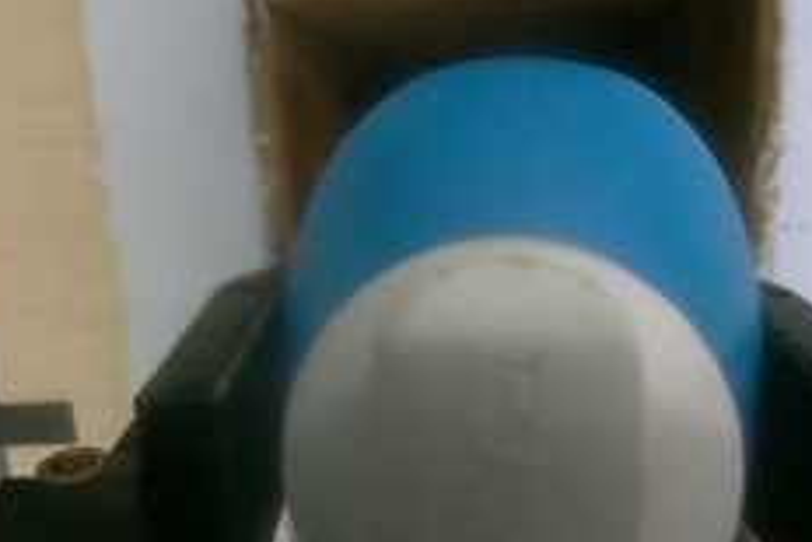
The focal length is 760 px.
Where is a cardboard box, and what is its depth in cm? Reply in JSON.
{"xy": [414, 1], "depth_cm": 14.9}
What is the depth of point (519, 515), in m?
0.069
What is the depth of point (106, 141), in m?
0.328
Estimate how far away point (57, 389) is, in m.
0.378
